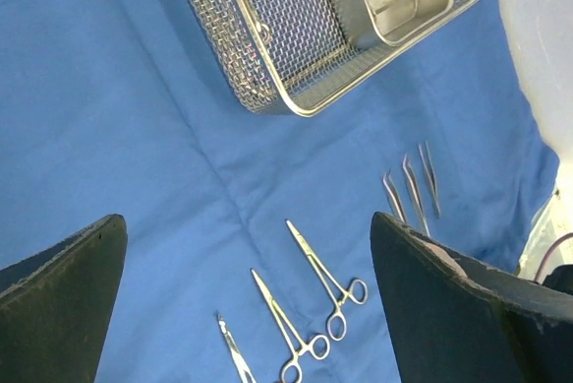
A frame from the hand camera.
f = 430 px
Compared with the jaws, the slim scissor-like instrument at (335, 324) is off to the right.
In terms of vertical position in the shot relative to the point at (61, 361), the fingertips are further up.
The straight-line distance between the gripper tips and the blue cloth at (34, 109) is 20.0 cm.
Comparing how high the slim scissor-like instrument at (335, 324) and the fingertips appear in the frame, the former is lower.
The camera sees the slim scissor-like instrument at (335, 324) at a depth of 43.2 cm.
